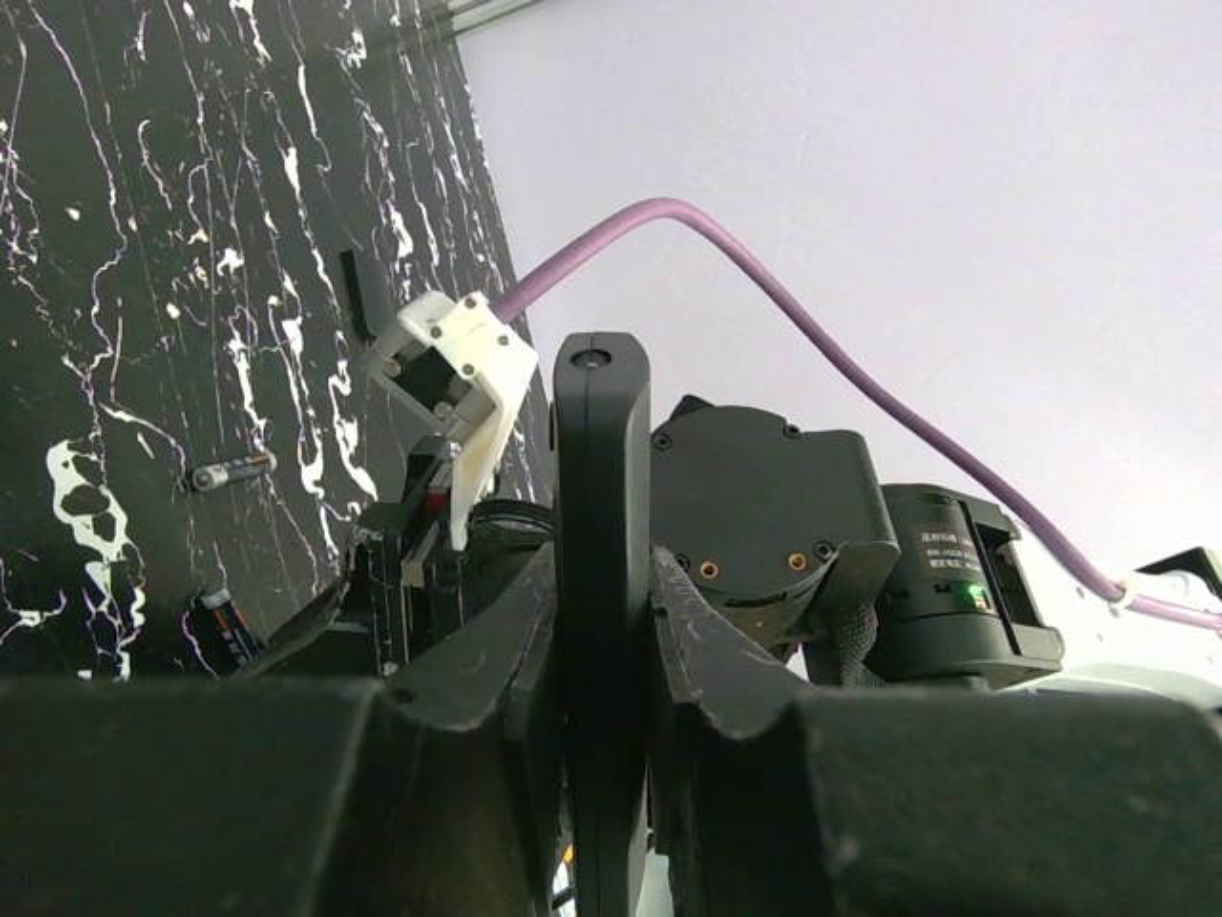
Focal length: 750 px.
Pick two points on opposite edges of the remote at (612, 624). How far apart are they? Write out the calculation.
Physical span ≈ 1.2 cm
Edge pixels: (560, 624), (648, 624)
Apparent span = 648 − 560 = 88 px
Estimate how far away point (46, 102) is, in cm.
27.4
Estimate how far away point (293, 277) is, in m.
0.400
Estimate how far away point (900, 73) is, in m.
0.769
